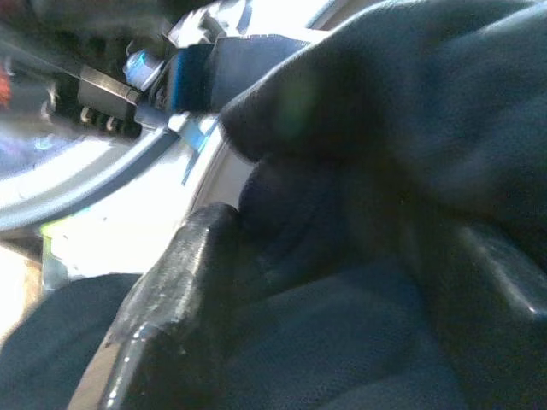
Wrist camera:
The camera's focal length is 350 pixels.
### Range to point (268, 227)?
~0.100 m

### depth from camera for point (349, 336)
~0.076 m

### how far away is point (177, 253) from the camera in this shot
~0.069 m

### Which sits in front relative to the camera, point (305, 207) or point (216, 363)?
point (216, 363)

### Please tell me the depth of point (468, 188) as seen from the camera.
~0.068 m

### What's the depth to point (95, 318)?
~0.083 m

